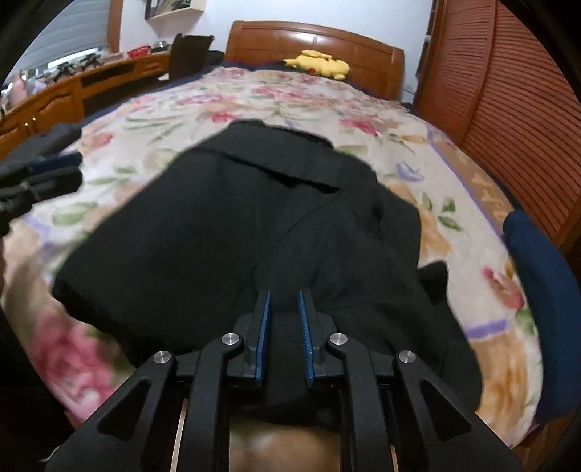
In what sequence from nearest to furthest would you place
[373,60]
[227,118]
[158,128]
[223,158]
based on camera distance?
1. [223,158]
2. [158,128]
3. [227,118]
4. [373,60]

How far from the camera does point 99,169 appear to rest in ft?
0.892

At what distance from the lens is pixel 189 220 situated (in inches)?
5.14

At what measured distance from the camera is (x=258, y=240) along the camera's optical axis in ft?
0.486

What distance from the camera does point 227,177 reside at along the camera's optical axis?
16.8 centimetres

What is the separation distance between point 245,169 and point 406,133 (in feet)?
2.046

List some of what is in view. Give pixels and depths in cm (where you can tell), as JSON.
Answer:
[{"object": "folded dark blue garment", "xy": [544, 276]}, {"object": "black garment", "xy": [235, 224], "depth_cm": 14.6}, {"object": "desk", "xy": [55, 97]}]

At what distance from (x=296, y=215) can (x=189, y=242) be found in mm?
79

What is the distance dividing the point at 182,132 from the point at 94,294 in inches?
16.19

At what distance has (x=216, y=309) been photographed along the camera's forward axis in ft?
0.384

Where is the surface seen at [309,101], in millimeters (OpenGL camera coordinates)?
(97, 536, -738)

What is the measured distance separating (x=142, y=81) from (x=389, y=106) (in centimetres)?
174.3

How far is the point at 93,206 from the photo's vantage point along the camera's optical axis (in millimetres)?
206

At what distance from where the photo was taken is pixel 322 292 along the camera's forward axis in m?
0.129

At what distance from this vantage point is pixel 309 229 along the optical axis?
0.156 m

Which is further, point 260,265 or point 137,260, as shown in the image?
point 260,265

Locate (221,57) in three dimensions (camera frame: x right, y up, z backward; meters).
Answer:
(-0.536, 1.561, -1.373)

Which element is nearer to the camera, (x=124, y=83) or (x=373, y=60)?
(x=124, y=83)
